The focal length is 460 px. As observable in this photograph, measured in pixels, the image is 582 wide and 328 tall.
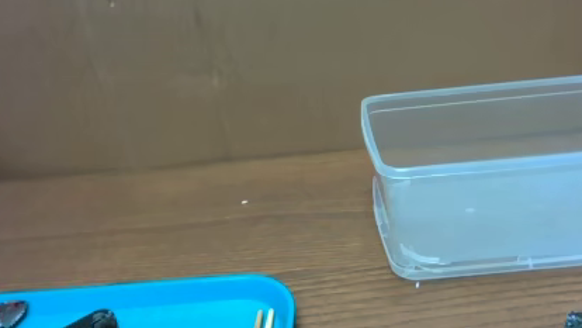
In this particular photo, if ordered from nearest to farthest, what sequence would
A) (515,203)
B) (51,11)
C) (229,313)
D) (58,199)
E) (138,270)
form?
1. (515,203)
2. (229,313)
3. (138,270)
4. (51,11)
5. (58,199)

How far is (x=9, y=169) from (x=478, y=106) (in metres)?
0.648

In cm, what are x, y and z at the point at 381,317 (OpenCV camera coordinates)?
(7.0, 11.7, 34.1)

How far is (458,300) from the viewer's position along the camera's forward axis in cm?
34.2

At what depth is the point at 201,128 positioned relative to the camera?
2.083ft

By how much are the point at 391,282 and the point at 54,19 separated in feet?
1.655

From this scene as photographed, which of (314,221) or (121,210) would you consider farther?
(121,210)

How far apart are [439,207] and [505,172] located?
2.18 inches

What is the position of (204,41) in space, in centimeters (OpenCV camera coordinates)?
(-10.5, -15.1, 57.7)

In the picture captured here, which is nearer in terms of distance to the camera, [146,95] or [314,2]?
[314,2]

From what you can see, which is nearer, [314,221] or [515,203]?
[515,203]

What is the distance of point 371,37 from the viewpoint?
0.553m

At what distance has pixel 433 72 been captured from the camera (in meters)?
0.567

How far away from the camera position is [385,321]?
33.7 cm

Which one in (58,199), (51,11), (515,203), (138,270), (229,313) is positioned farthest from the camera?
(58,199)

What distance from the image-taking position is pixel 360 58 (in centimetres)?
56.7

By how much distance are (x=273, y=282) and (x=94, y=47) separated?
400 mm

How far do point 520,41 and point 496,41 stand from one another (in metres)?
0.030

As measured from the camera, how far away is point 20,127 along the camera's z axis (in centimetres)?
66.1

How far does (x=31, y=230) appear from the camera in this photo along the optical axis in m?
0.555

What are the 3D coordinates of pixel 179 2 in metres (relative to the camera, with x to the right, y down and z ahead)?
(-0.130, -0.191, 0.556)

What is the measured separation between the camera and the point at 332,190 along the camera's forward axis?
1.759 ft

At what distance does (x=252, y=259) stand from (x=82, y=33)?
1.198 feet
